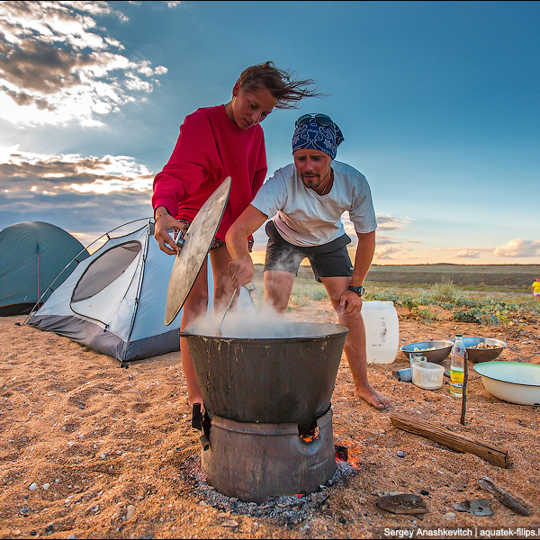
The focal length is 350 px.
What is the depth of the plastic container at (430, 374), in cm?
283.8
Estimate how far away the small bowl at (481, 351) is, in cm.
309.4
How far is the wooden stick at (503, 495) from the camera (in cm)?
144.2
